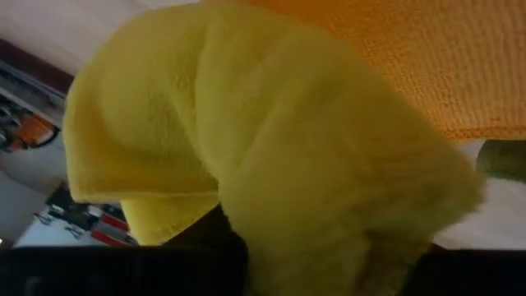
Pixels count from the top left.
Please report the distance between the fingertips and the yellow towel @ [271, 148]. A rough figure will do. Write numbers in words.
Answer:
Five centimetres
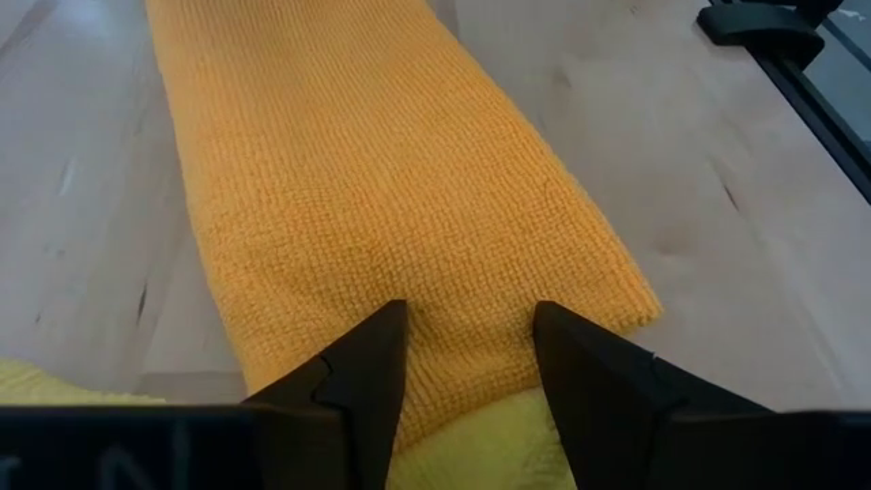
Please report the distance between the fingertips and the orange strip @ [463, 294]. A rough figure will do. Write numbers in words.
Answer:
One centimetre
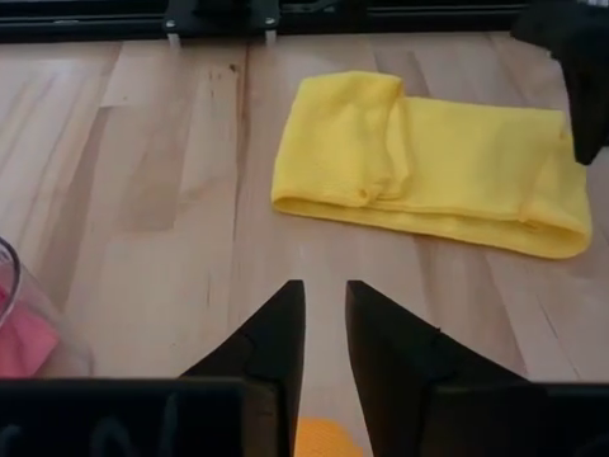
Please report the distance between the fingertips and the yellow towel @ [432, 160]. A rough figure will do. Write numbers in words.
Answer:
Twenty-five centimetres
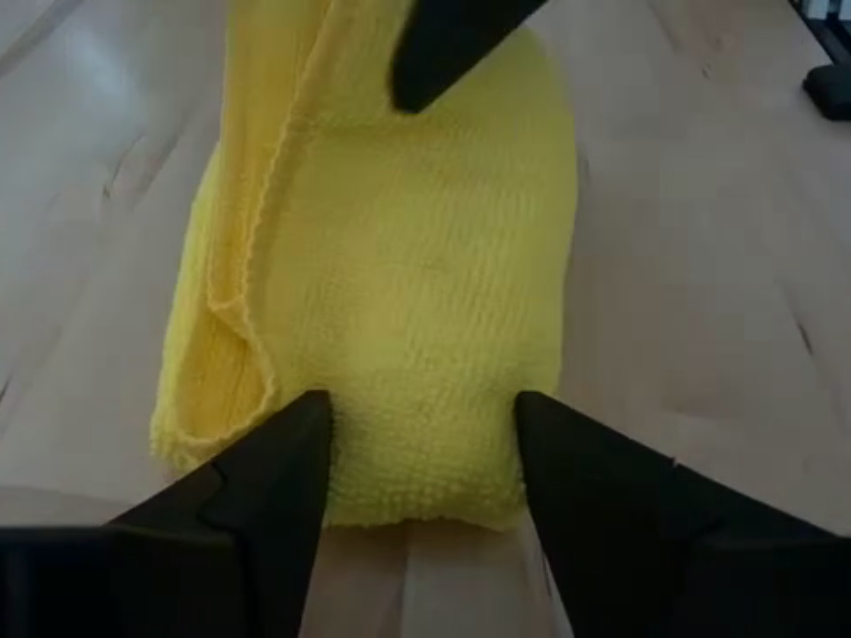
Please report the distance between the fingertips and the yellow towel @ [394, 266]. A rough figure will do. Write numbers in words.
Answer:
Three centimetres
